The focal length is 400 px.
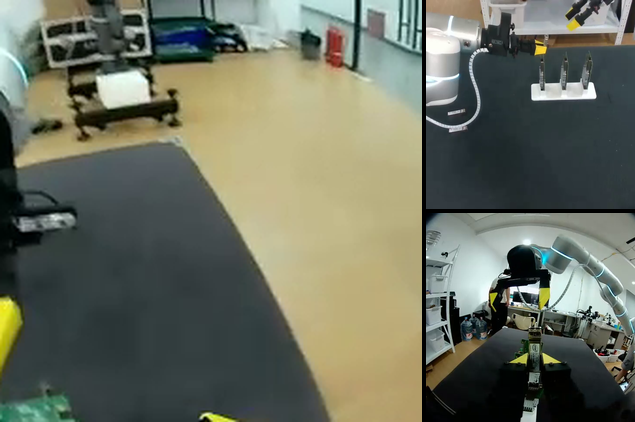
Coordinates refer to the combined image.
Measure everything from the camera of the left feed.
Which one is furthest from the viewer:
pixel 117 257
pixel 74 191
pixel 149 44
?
pixel 149 44

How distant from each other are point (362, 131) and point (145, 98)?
1554 millimetres

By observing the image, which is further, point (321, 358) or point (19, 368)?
point (321, 358)

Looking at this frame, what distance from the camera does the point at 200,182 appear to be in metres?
0.659

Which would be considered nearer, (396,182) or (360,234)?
(360,234)

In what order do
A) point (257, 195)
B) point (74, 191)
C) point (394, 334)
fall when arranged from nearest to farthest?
point (74, 191) → point (394, 334) → point (257, 195)

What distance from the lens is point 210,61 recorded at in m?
3.784

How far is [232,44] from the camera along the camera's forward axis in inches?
159.52

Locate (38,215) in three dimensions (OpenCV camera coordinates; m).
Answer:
(-0.104, 0.001, 0.226)

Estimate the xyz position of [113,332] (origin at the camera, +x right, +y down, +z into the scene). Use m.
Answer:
(-0.103, 0.132, 0.408)

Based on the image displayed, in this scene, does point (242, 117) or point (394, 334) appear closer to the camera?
point (394, 334)

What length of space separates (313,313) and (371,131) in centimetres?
186.6

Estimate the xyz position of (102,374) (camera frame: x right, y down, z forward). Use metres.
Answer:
(-0.104, 0.164, 0.365)

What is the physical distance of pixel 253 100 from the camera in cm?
298.7

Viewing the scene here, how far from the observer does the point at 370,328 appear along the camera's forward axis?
1.378 metres

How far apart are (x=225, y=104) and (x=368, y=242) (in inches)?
60.86

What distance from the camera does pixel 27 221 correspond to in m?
0.222

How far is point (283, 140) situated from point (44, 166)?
78.66 inches

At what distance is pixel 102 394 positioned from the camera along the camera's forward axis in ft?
1.136

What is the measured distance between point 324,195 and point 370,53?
8.841 ft

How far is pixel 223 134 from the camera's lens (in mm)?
2481

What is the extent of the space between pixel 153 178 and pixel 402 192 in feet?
6.365

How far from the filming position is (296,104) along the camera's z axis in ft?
9.817
